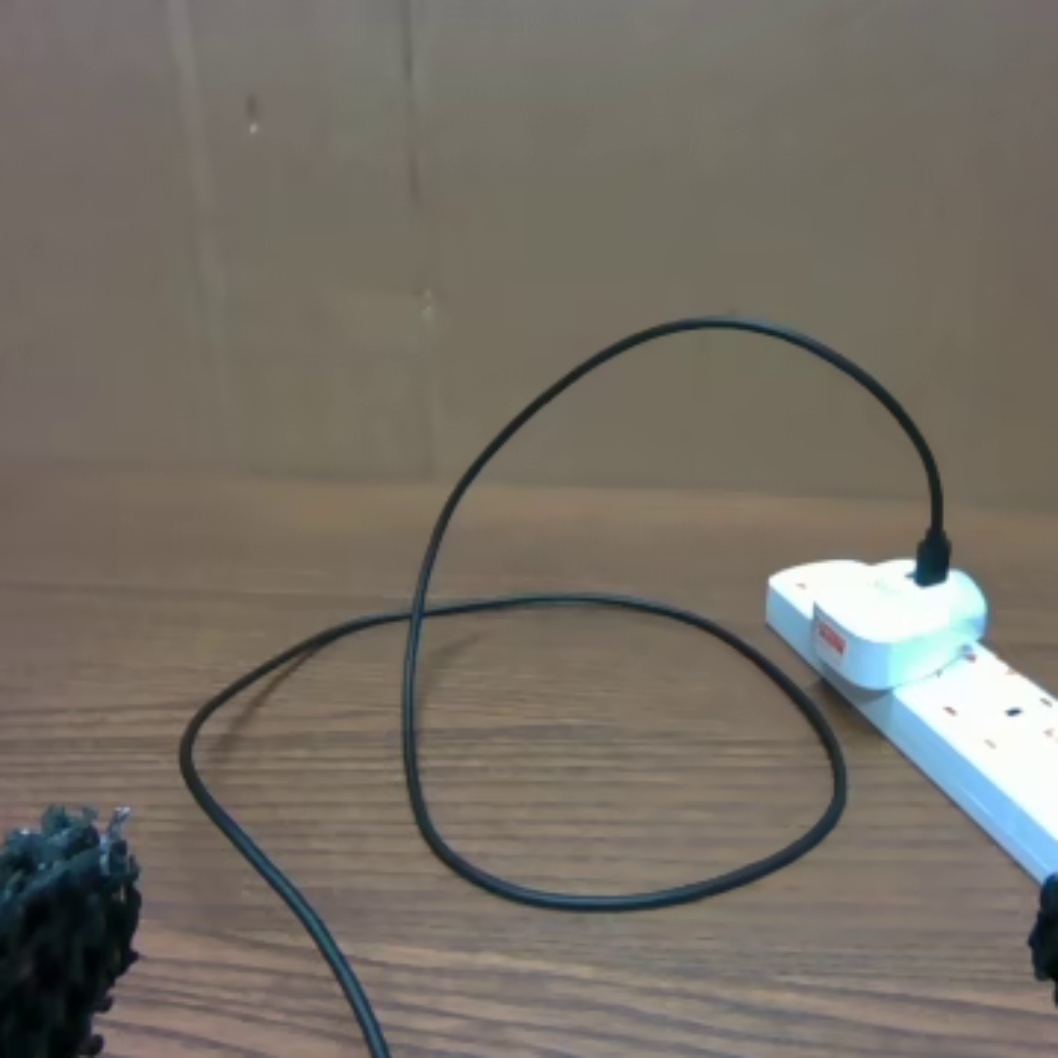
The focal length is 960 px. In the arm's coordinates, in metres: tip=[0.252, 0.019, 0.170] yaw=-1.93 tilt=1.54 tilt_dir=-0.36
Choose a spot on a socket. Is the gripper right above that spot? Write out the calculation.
Socket: at (974, 708)
Spot straight below the gripper: below the image
Error right in the image: about 0.143 m
Error up in the image: about 0.234 m
Image right, in the arm's axes = (cos(yaw), sin(yaw)) = (cos(-1.93), sin(-1.93)) = (-0.352, -0.936)
Image up, in the arm's axes = (-sin(yaw), cos(yaw)) = (0.936, -0.352)
Move = error right * image right + error up * image up = 0.143 * (-0.352, -0.936) + 0.234 * (0.936, -0.352) = (0.169, -0.216) m
Target = tip + move = (0.252, 0.019) + (0.169, -0.216) = (0.421, -0.197) m
Distance to move = sqrt(0.169^2 + (-0.216)^2) = 0.274 m
Lined up (within 0.02 m)? 0.274 >= 0.02, so no
